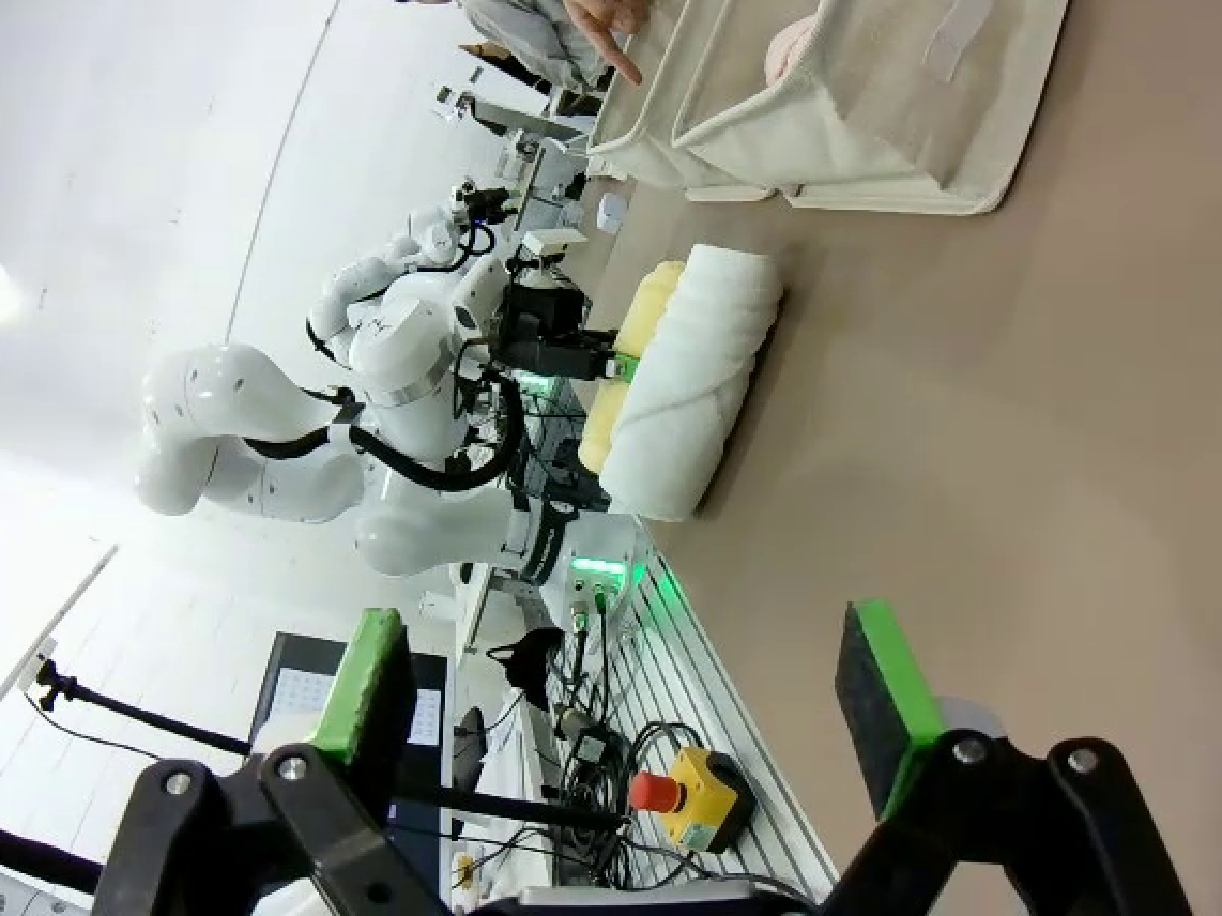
At full length, the towels measure close to 8.4 in.
As the crow flies, the towels @ (694, 392) to the red button @ (651, 792) is 14.6 in.
The towels are approximately 3.3 in in width.
